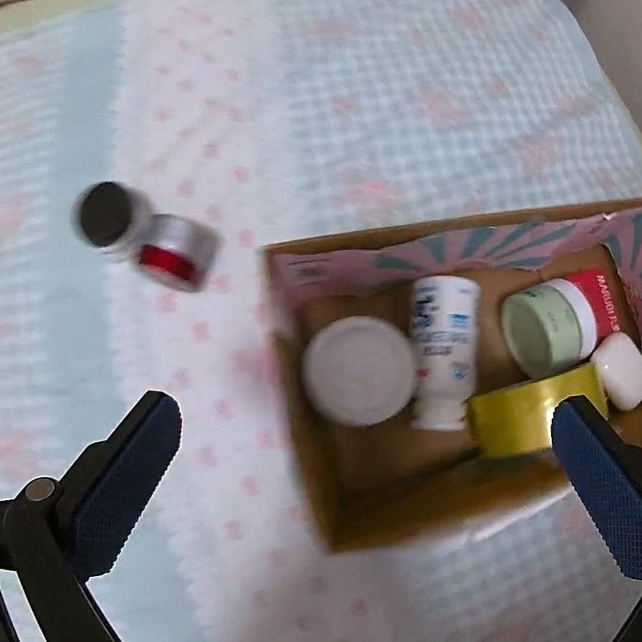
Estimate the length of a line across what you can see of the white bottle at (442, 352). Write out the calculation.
True span: about 10.5 cm
Edge pixels: (439, 430), (446, 275)
Span in the image = sqrt((446 - 439)^2 + (430 - 275)^2) = 155 px
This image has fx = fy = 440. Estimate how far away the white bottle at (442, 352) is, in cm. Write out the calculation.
Depth = focal length * true span / span in the image = 440 * 10.5 / 155 = 29.8 cm
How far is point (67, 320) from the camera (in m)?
0.288
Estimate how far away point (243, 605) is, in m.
0.243
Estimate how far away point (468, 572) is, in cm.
27.1
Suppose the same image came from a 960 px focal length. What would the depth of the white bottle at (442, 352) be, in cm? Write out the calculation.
Depth = focal length * true span / span in the image = 960 * 10.5 / 155 = 65.0 cm
